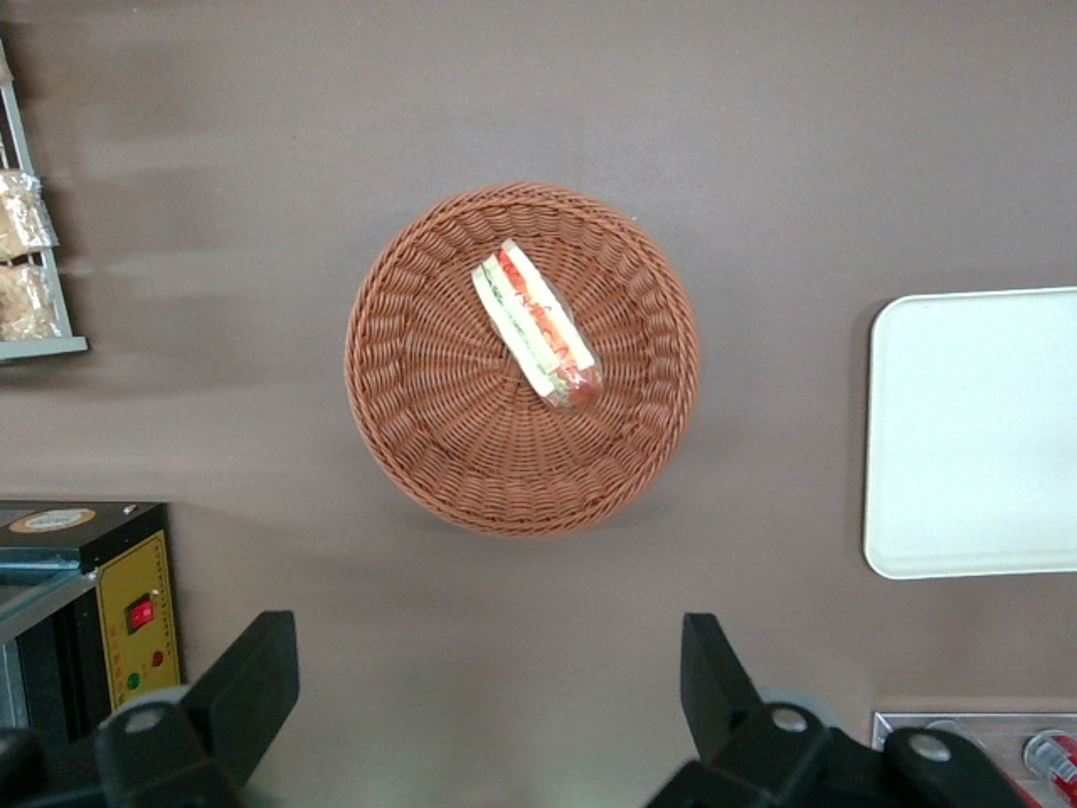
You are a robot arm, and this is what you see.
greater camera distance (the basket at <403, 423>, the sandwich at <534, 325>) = The basket
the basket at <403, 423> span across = 291 mm
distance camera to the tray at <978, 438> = 597 mm
